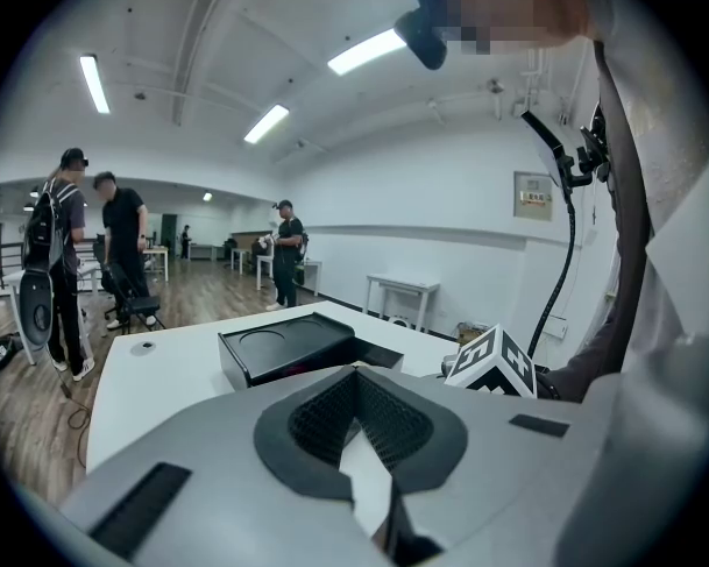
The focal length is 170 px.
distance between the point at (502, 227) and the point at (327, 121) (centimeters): 306
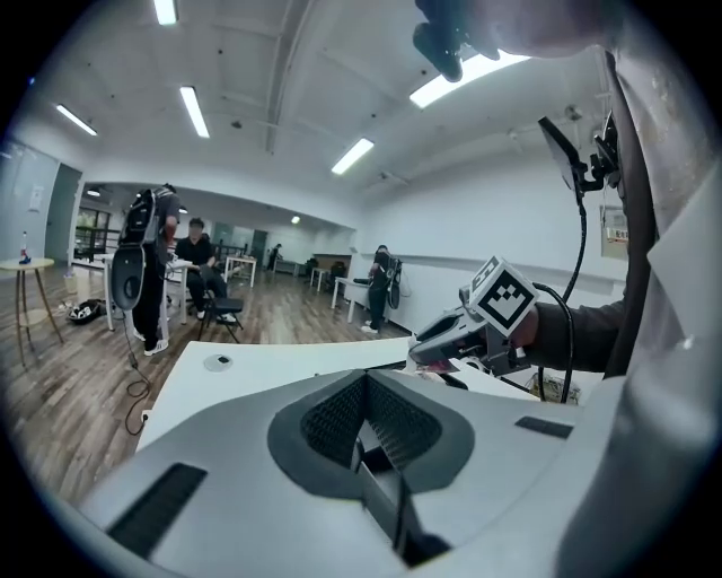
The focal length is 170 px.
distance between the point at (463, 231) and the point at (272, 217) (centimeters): 550
